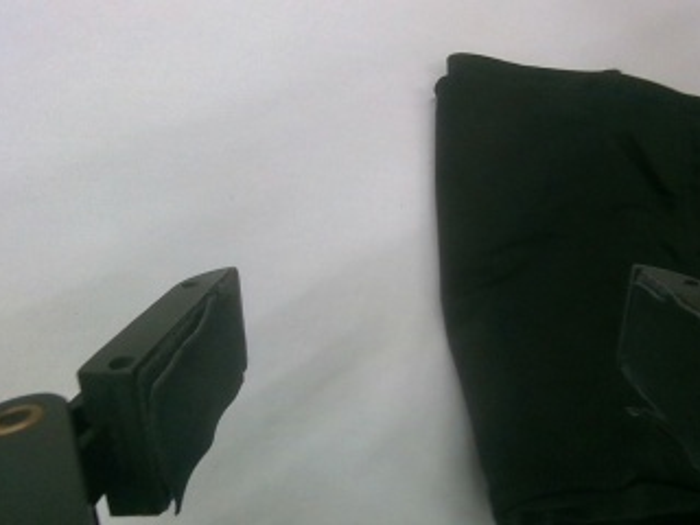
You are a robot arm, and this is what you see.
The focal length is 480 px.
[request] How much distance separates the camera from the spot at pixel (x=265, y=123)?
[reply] 19.2 centimetres
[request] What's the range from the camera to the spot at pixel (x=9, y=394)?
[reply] 13.7 centimetres
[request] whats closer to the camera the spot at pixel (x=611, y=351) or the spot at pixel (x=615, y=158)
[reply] The spot at pixel (x=611, y=351)
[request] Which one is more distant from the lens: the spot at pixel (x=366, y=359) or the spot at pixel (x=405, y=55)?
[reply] The spot at pixel (x=405, y=55)
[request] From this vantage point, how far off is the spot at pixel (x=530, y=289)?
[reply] 17.2 centimetres
